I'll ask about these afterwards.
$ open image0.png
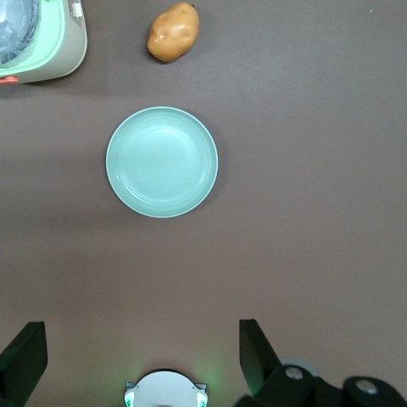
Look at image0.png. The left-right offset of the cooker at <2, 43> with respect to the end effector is 19.0 cm to the left.
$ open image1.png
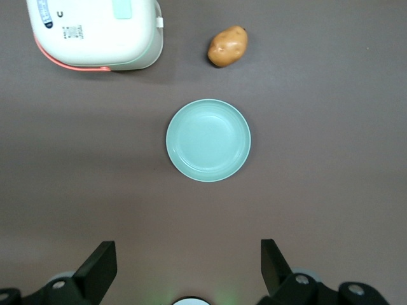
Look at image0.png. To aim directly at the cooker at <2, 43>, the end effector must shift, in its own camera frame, up.
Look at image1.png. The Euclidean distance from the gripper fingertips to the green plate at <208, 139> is 44.6 cm.
